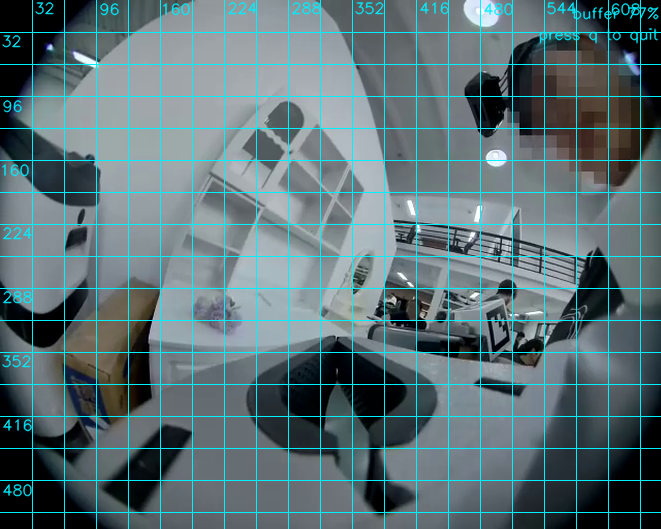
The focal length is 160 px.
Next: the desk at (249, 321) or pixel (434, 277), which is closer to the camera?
desk at (249, 321)

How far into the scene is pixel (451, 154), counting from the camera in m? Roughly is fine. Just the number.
3.2

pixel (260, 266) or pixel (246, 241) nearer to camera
pixel (246, 241)

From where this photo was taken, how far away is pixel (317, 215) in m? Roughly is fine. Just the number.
1.1

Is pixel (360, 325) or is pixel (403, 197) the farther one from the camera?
pixel (403, 197)

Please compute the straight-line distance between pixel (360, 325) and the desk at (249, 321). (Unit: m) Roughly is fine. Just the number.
1.1

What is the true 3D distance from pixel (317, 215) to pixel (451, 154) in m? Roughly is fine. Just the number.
4.9

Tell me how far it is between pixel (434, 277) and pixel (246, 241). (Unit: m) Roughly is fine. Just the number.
5.3

